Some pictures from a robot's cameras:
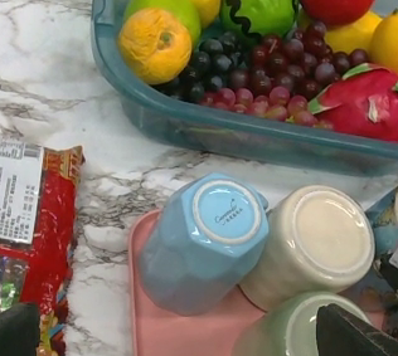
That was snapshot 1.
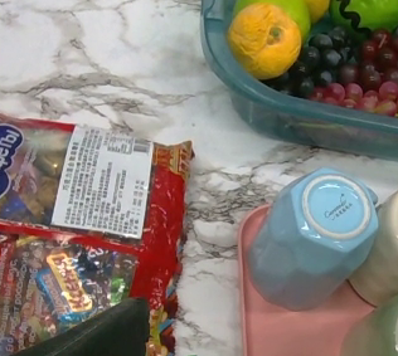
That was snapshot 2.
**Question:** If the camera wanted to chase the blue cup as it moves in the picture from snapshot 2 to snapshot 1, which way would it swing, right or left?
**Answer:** left

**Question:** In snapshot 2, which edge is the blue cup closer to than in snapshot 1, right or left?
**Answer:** right

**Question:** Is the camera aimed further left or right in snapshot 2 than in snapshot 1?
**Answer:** left

